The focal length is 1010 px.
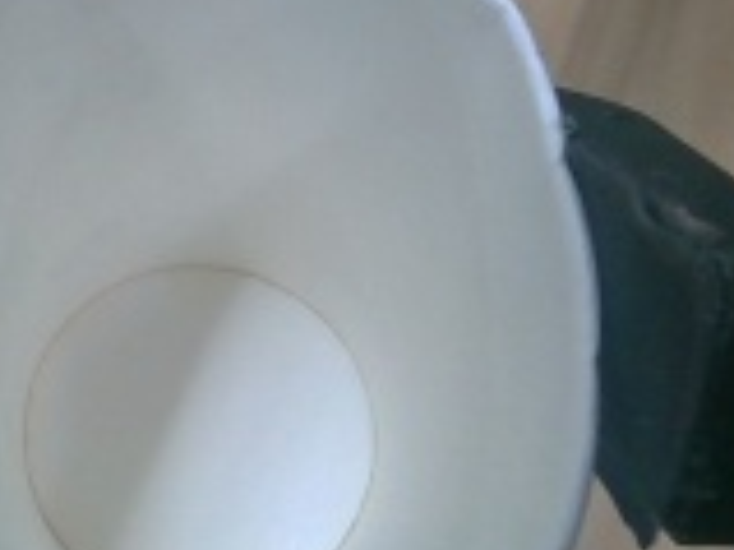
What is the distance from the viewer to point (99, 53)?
0.119m

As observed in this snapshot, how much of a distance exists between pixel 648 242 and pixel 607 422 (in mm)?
19

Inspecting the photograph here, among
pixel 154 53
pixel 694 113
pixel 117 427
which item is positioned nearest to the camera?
pixel 154 53

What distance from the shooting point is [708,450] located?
3.46 inches

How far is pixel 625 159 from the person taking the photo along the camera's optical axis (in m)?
0.097

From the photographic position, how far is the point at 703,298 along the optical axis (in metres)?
0.084

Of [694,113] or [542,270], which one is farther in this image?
[694,113]

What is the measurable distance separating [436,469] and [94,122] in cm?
6.0

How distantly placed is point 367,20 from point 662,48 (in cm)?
18.3

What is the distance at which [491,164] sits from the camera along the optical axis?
0.373ft

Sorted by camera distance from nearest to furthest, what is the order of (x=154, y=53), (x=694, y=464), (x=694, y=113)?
(x=694, y=464)
(x=154, y=53)
(x=694, y=113)

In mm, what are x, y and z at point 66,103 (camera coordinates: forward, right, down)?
(121, -38, -21)

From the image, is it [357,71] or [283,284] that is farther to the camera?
[283,284]

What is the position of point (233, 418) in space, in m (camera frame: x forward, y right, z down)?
(0.147, -0.020, 0.021)

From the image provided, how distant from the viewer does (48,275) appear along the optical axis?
0.457 ft

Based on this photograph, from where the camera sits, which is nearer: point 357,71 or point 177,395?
point 357,71

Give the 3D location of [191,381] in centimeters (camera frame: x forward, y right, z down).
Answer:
(15.0, -2.6, 1.6)

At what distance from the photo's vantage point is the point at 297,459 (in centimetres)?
14.4

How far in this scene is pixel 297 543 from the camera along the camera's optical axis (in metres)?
0.136

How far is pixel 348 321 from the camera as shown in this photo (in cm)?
15.1

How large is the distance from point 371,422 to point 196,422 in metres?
0.025

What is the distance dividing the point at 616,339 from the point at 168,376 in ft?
0.243
